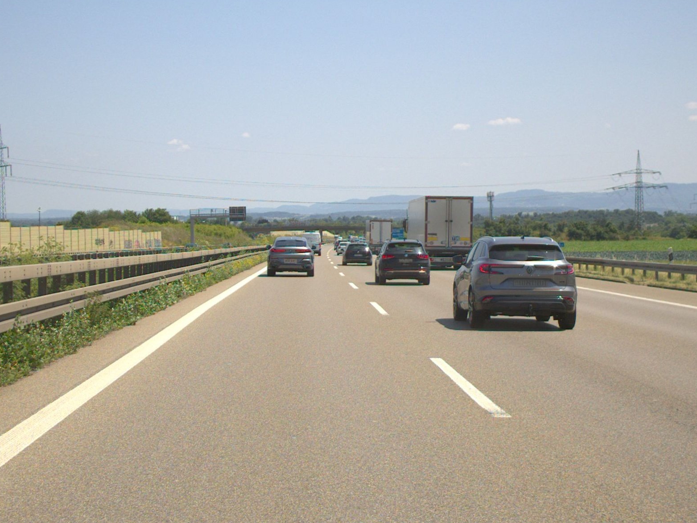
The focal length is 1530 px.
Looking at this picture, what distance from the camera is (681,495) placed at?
926 cm

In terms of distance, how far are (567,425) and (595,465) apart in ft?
7.34

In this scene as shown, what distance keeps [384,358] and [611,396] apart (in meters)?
4.74

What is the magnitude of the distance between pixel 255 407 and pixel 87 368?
4.29 metres

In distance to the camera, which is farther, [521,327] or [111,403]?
[521,327]

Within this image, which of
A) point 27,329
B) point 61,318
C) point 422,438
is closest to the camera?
point 422,438

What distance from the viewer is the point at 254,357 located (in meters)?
19.3

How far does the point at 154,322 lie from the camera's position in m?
26.4

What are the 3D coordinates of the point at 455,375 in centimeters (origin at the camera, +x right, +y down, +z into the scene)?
(120, 127, 1706)

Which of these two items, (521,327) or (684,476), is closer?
(684,476)

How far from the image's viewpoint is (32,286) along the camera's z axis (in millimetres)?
19646

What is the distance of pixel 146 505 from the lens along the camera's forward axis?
8629mm

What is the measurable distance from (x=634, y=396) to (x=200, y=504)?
23.9 ft

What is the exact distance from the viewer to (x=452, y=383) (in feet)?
53.2

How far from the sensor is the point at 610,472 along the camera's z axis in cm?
1009

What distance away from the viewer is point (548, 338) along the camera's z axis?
23.6 metres

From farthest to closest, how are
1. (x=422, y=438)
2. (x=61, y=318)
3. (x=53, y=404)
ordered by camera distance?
(x=61, y=318) → (x=53, y=404) → (x=422, y=438)

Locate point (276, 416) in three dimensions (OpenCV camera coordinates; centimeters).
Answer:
(-61, 131, 1303)

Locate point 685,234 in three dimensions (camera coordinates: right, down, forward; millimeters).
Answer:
(11685, -951, 53277)

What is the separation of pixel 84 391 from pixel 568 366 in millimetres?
6348

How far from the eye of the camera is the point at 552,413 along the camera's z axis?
13.5 m

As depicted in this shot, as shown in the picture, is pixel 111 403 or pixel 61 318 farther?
pixel 61 318

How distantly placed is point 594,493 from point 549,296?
15.4m
